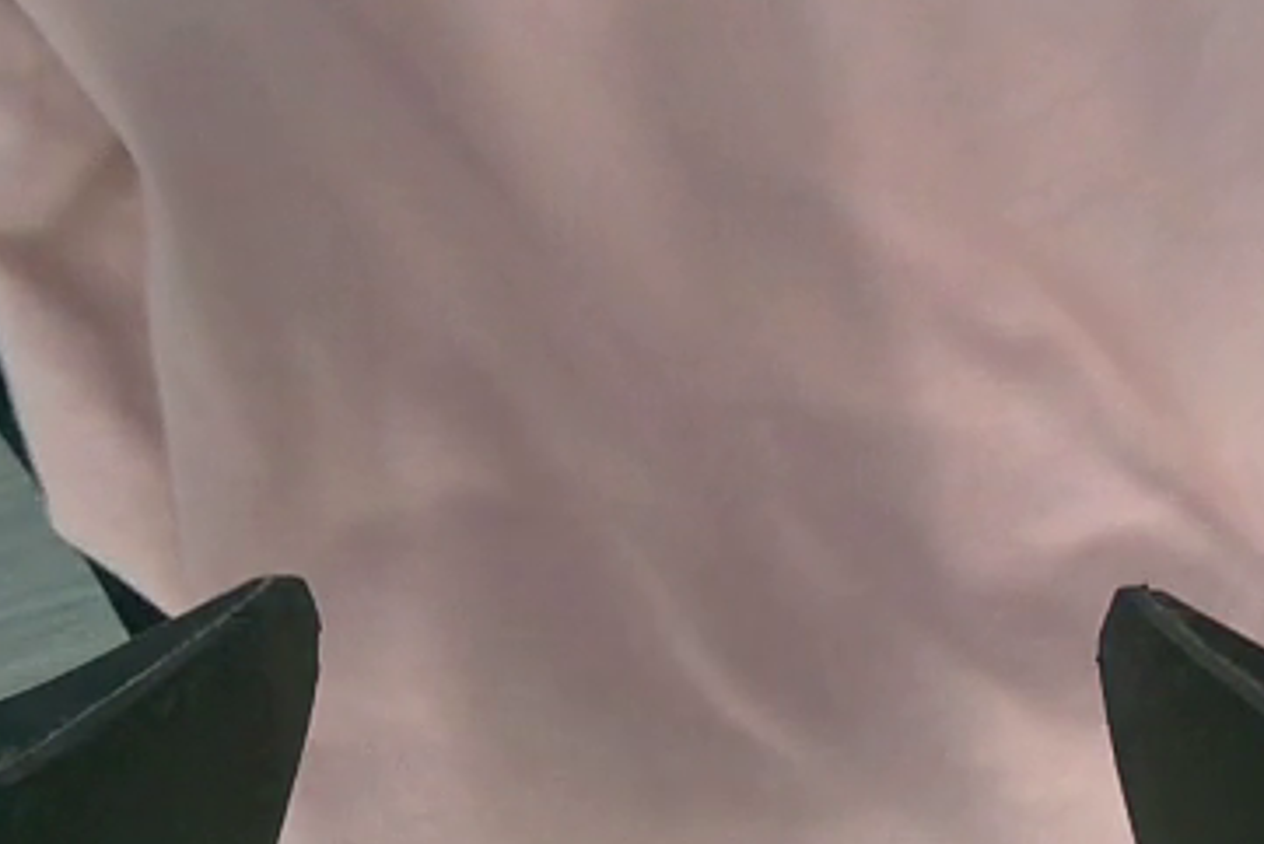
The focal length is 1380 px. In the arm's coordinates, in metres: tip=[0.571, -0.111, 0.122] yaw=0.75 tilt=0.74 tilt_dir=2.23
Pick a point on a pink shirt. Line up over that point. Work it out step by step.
Pink shirt: at (828, 236)
Where the gripper would land: (680, 529)
Gap right in the image ≈ 0.021 m
Gap up in the image ≈ 0.040 m
Image right, in the arm's axes = (cos(yaw), sin(yaw)) = (cos(0.75), sin(0.75)) = (0.732, 0.682)
Image up, in the arm's axes = (-sin(yaw), cos(yaw)) = (-0.682, 0.732)
Move = gap right × image right + gap up × image up = 0.021 × (0.732, 0.682) + 0.040 × (-0.682, 0.732) = (-0.012, 0.044) m
New position = tip + move = (0.571, -0.111) + (-0.012, 0.044) = (0.559, -0.067) m
Length of the move = √((-0.012)² + 0.044²) = 0.046 m
Lined up to begin with (within 0.02 m)? 0.046 ≥ 0.02, so no
